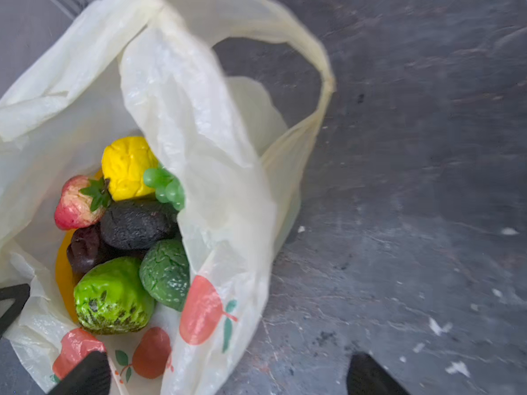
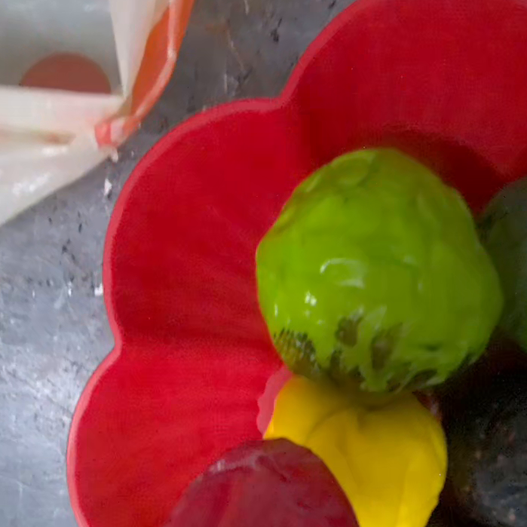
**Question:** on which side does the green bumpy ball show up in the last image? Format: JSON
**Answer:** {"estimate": "right"}

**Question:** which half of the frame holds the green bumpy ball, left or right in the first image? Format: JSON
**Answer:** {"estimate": "left"}

